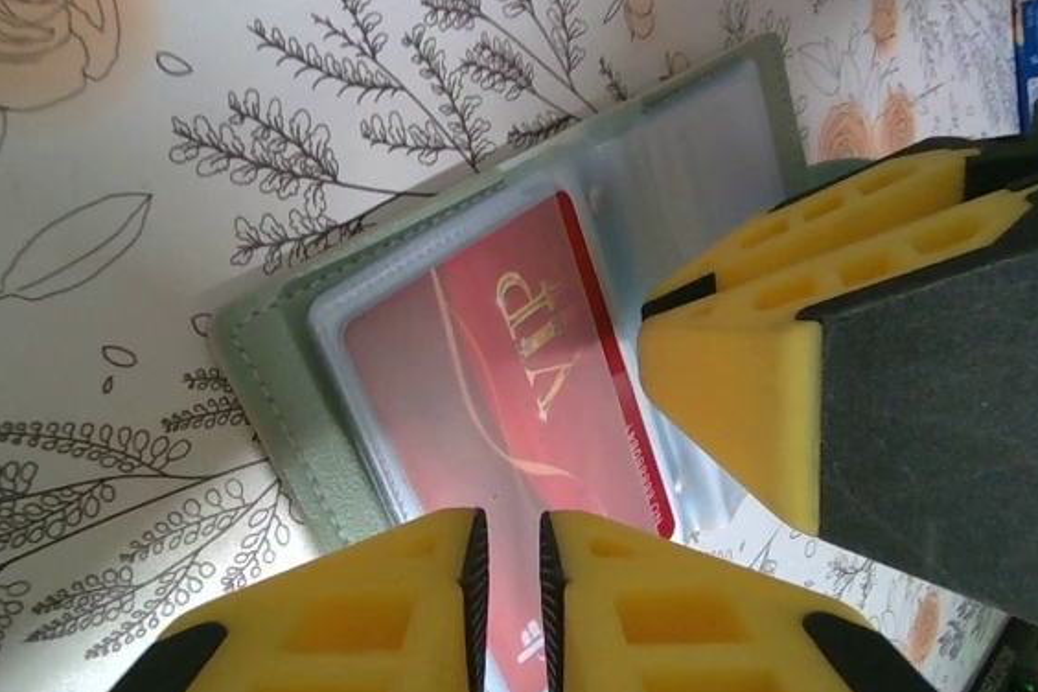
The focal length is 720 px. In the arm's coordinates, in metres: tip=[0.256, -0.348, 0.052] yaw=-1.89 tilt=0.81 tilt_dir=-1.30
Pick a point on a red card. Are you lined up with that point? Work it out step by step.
Red card: at (488, 365)
Where the gripper would land if lowered straight down: (391, 487)
Error right in the image ≈ 0.020 m
Error up in the image ≈ 0.018 m
Image right, in the arm's axes = (cos(yaw), sin(yaw)) = (cos(-1.89), sin(-1.89)) = (-0.314, -0.949)
Image up, in the arm's axes = (-sin(yaw), cos(yaw)) = (0.949, -0.314)
Move = error right · image right + error up · image up = 0.020 · (-0.314, -0.949) + 0.018 · (0.949, -0.314) = (0.011, -0.025) m
Goal = tip + move = (0.256, -0.348) + (0.011, -0.025) = (0.267, -0.373) m
Length of the move = √(0.011² + (-0.025)²) = 0.027 m
Lined up (within 0.02 m)? 0.027 ≥ 0.02, so no
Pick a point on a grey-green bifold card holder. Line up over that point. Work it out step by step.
Grey-green bifold card holder: at (665, 172)
Where the gripper would land if lowered straight down: (391, 487)
Error right in the image ≈ 0.073 m
Error up in the image ≈ 0.056 m
Image right, in the arm's axes = (cos(yaw), sin(yaw)) = (cos(-1.89), sin(-1.89)) = (-0.314, -0.949)
Image up, in the arm's axes = (-sin(yaw), cos(yaw)) = (0.949, -0.314)
Move = error right · image right + error up · image up = 0.073 · (-0.314, -0.949) + 0.056 · (0.949, -0.314) = (0.030, -0.087) m
Goal = tip + move = (0.256, -0.348) + (0.030, -0.087) = (0.286, -0.435) m
Length of the move = √(0.030² + (-0.087)²) = 0.092 m
Lined up already (within 0.02 m)? 0.092 ≥ 0.02, so no
